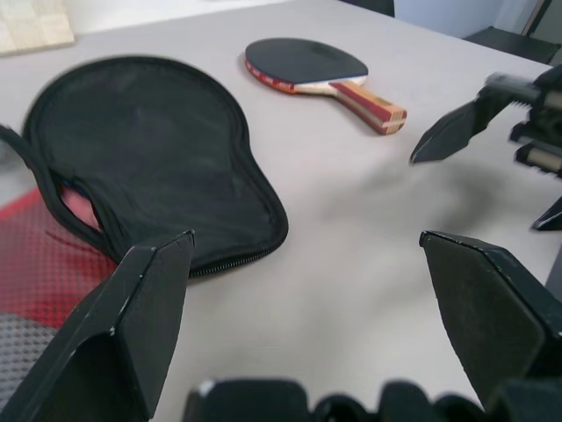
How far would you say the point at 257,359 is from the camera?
0.578 feet

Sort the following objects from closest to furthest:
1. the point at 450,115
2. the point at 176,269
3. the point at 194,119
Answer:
the point at 176,269
the point at 450,115
the point at 194,119

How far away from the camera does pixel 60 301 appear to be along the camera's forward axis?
18.5 centimetres

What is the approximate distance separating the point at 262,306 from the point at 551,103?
19.2 cm

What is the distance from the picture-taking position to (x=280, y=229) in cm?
23.5

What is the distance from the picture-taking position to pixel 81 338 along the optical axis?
5.7 centimetres

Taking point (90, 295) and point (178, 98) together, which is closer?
point (90, 295)

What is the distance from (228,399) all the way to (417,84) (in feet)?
1.55

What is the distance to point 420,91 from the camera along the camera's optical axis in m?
0.43

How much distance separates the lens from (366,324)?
196 millimetres

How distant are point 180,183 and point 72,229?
7.6 centimetres

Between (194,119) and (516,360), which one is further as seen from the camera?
(194,119)

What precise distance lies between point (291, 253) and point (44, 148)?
0.21 metres

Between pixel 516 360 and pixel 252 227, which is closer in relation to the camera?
pixel 516 360

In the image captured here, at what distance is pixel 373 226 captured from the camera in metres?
0.25

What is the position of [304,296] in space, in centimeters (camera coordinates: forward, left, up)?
(20.6, -1.4, -5.0)

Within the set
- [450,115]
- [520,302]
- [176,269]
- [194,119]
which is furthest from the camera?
[194,119]

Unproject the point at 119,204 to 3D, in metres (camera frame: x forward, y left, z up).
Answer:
(0.230, 0.108, 0.005)

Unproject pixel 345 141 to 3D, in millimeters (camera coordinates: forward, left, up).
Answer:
(332, -62, 68)

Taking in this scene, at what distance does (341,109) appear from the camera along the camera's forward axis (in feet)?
1.23

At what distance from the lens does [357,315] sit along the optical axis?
0.657 feet

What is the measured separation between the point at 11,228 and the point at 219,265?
0.13 m

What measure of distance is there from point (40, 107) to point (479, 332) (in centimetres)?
35.3
